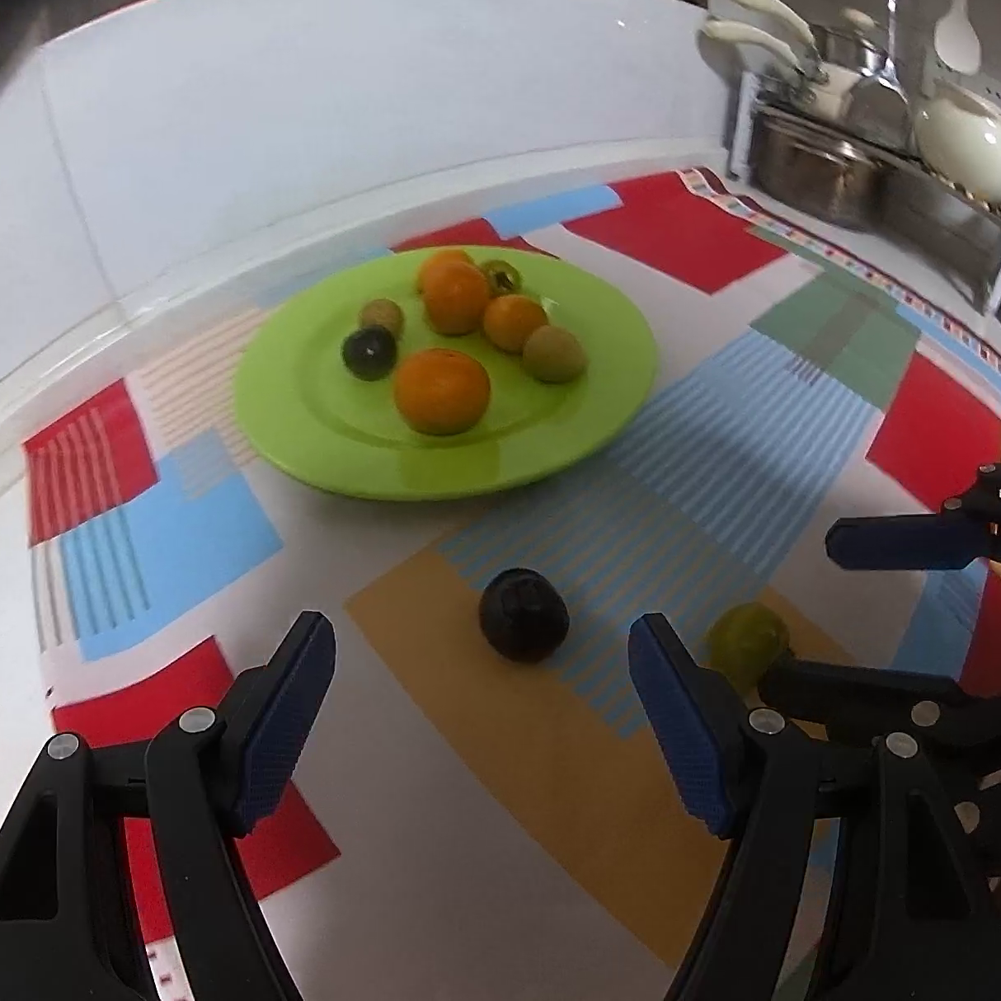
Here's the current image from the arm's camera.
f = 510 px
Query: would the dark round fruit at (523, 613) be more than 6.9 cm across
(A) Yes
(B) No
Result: (B) No
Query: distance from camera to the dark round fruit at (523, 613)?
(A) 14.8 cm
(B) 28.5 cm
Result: (A) 14.8 cm
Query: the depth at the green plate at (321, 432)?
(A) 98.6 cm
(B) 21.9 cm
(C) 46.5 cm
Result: (B) 21.9 cm
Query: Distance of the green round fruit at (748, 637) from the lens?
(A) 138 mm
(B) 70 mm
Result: (A) 138 mm
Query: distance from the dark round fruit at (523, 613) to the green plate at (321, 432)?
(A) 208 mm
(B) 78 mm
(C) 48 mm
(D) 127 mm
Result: (D) 127 mm
